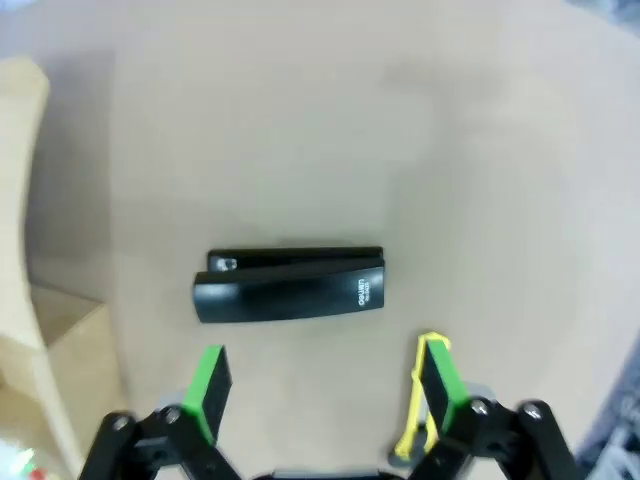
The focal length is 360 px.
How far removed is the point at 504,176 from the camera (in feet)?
0.706

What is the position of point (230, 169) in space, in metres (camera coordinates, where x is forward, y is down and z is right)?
(0.229, -0.052, -0.059)

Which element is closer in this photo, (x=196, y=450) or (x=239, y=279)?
(x=196, y=450)

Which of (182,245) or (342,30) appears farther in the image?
(182,245)

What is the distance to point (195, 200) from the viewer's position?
23.6cm

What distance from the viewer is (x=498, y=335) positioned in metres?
0.249

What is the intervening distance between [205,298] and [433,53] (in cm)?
20.3

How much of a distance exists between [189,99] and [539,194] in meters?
0.246

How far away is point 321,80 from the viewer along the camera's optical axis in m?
0.207

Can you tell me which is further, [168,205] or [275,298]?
[168,205]

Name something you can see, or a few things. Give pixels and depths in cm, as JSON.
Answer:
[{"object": "box wall", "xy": [21, 200], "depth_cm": 16.3}, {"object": "knife", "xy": [415, 420], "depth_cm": 26.9}, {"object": "stapler", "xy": [287, 286], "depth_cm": 20.2}]

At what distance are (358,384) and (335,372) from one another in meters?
0.022

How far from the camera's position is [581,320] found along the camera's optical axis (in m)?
0.241

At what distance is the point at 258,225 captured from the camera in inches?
9.38

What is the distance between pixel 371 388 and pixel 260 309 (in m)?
0.126

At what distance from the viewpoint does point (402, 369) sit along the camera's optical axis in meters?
0.263

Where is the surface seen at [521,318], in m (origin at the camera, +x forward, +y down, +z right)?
(0.244, 0.054, 0.153)

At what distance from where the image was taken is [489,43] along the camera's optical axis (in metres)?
0.190
